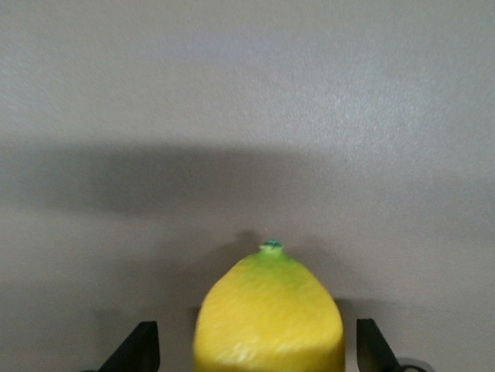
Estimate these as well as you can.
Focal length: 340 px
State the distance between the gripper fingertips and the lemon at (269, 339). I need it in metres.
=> Roughly 0.057 m
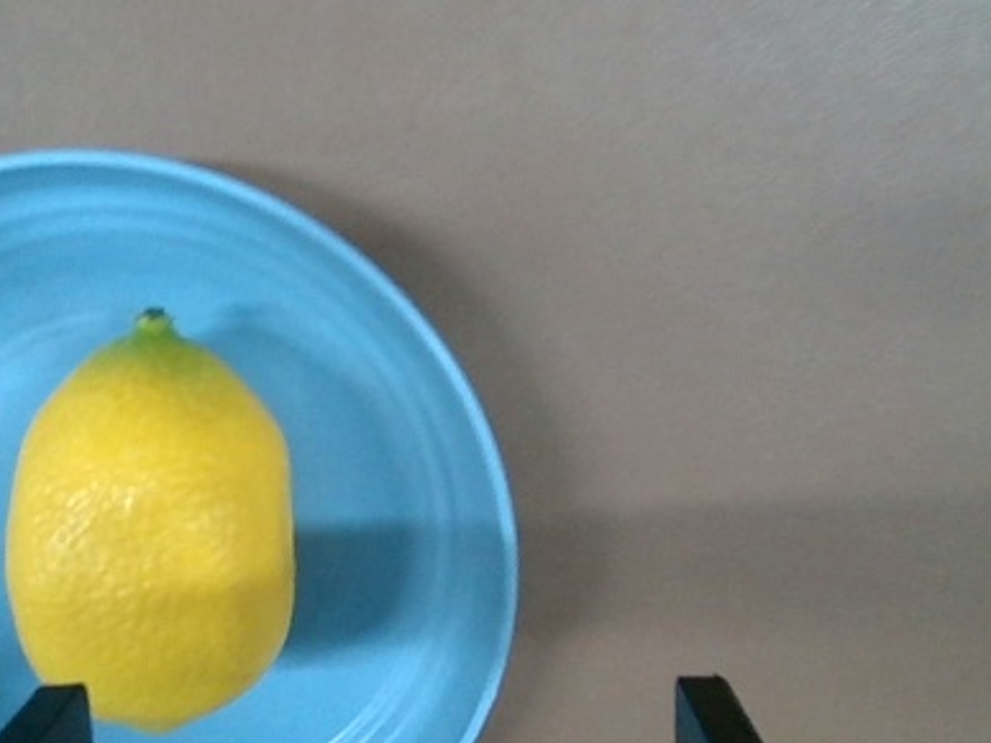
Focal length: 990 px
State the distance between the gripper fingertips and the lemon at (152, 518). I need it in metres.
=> Roughly 0.064 m
